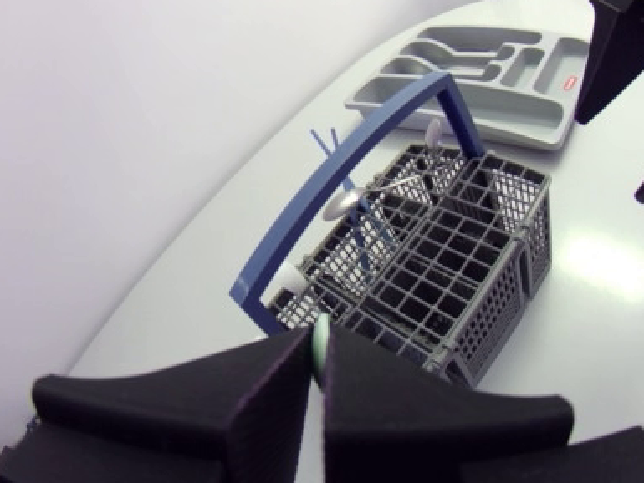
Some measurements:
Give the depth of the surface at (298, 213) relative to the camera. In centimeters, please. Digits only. 20.2
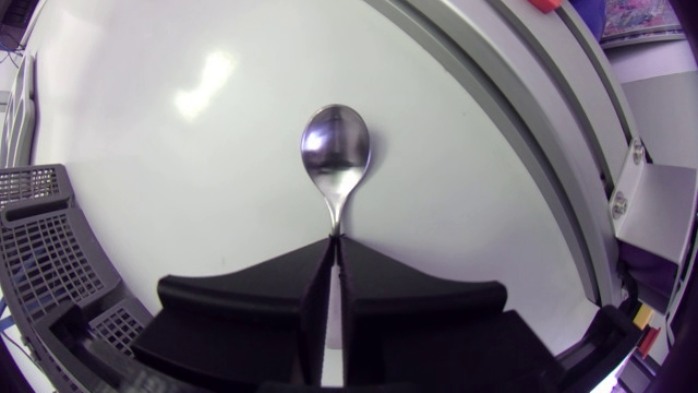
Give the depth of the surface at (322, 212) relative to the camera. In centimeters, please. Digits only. 11.5
